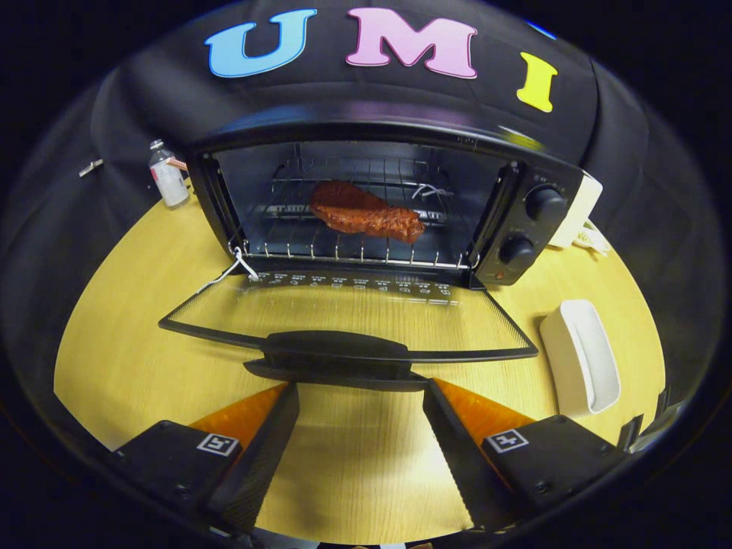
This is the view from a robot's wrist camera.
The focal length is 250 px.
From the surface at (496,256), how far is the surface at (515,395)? Looks like 16.2 cm.
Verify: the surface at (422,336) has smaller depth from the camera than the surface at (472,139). No
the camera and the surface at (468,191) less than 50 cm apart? Yes
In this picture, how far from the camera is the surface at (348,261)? Estimated at 27.6 cm.
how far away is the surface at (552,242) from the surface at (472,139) It comes to 30.9 cm.
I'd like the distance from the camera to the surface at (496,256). 22.2 cm, roughly.
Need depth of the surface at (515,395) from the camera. Its depth is about 18.7 cm.
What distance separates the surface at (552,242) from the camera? About 32.7 cm from the camera.
